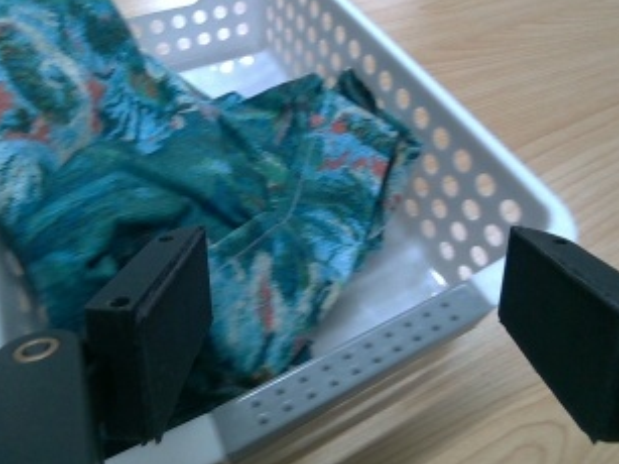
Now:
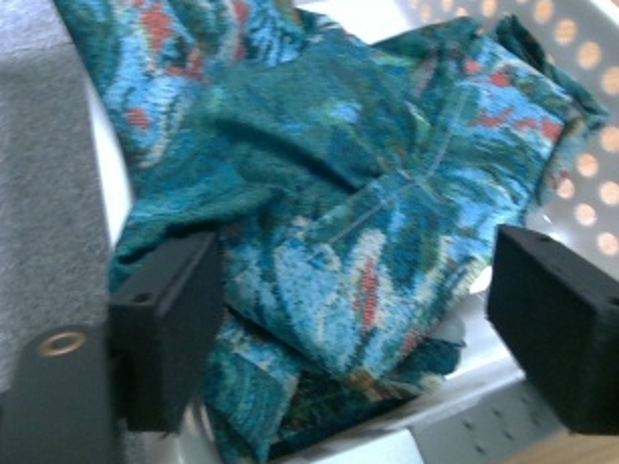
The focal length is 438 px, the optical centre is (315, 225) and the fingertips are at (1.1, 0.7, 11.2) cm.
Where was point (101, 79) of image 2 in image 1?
out of view
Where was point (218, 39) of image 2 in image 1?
[68, 112]
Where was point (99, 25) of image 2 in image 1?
out of view
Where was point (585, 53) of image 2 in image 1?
[401, 97]
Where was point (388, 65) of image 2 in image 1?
[254, 119]
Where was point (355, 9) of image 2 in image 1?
[240, 68]
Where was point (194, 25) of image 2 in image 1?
[40, 100]
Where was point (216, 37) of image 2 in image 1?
[66, 110]
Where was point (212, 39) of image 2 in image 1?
[61, 112]
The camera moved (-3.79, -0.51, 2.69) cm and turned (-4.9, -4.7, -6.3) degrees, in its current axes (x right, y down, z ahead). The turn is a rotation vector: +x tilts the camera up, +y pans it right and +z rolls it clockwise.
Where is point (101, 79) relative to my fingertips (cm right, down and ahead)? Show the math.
Match in image 1: out of view, so can't triangulate
Depth: about 12.0 cm
Right of the camera = (x - centre x) * depth / focal length = (101 - 315) * 12.0 / 438 = -5.9 cm
Down from the camera = (y - centre y) * depth / focal length = (79 - 225) * 12.0 / 438 = -4.0 cm
Offset = (right, down, depth) - fingertips = (-5.9, -4.0, 12.0) - (1.1, 0.7, 11.2) = (-7.0, -4.7, 0.8) cm
Between the fingers? no
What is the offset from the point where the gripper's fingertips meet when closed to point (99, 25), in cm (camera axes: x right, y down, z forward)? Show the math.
Match in image 1: out of view, so can't triangulate
Depth: about 12.4 cm
Right of the camera = (x - centre x) * depth / focal length = (99 - 315) * 12.4 / 438 = -6.1 cm
Down from the camera = (y - centre y) * depth / focal length = (25 - 225) * 12.4 / 438 = -5.7 cm
Offset = (right, down, depth) - fingertips = (-6.1, -5.7, 12.4) - (1.1, 0.7, 11.2) = (-7.2, -6.4, 1.2) cm
Between the fingers? no
